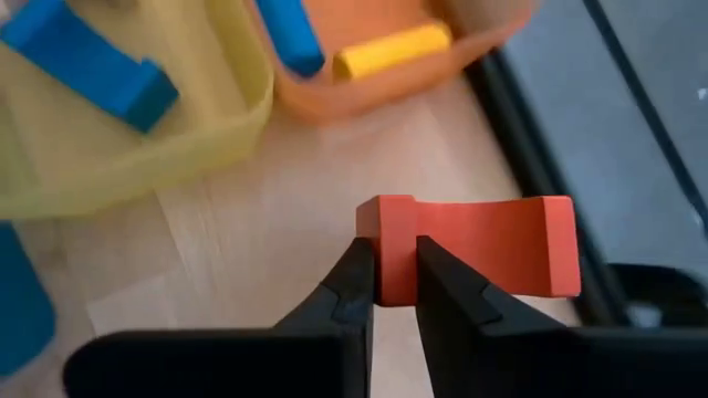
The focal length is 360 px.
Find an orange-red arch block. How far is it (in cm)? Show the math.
Position in the image: (486, 249)
Endpoints: (373, 251), (577, 240)
Size in pixels = √((577 − 373)² + (251 − 240)²) = 204 px
Real size ≈ 5.9 cm
Depth = focal length × real size / size in pixels = 360 × 5.9 / 204 = 10.4 cm
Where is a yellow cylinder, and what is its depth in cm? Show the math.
Position in the image: (394, 50)
Endpoints: (333, 68), (450, 34)
Size in pixels = √((450 − 333)² + (68 − 34)²) = 122 px
Real size ≈ 6.6 cm
Depth = focal length × real size / size in pixels = 360 × 6.6 / 122 = 19.5 cm
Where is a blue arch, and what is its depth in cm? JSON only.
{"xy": [90, 66], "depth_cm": 16.3}
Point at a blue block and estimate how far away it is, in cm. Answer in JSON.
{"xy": [290, 32], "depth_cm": 18.0}
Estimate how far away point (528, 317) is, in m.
0.06
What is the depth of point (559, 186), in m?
0.21
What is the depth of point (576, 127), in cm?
123.8
